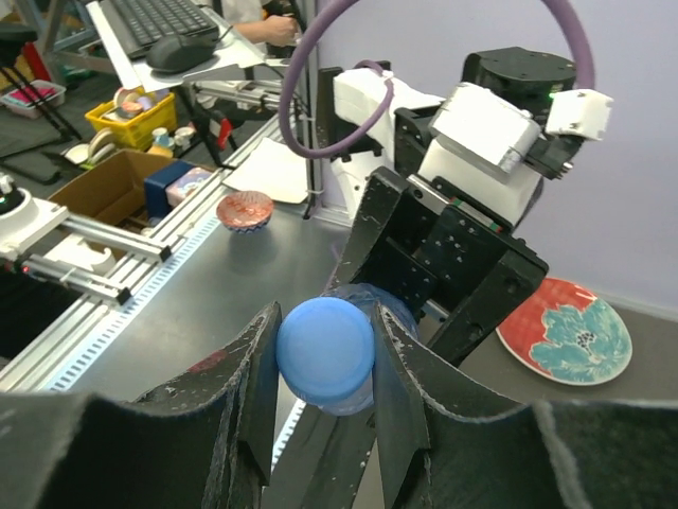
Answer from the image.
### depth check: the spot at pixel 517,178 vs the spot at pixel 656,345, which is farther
the spot at pixel 656,345

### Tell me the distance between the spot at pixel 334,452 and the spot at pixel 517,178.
49.8 cm

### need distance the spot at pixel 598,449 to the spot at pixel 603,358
75.6 cm

